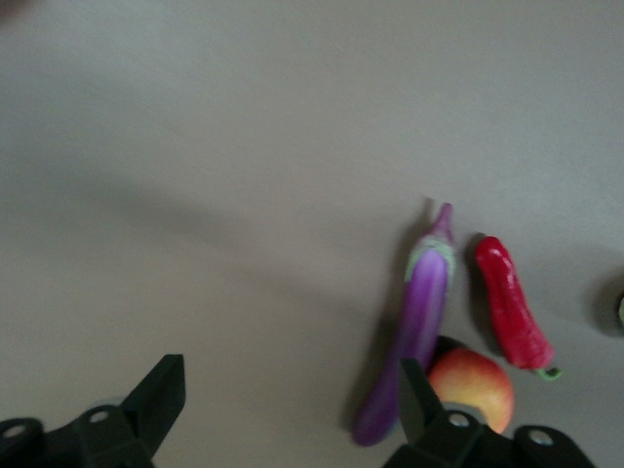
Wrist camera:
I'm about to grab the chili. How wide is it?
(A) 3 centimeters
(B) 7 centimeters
(A) 3 centimeters
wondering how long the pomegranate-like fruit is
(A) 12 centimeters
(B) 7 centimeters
(B) 7 centimeters
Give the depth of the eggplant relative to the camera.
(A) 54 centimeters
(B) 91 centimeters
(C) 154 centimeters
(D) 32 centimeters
(D) 32 centimeters
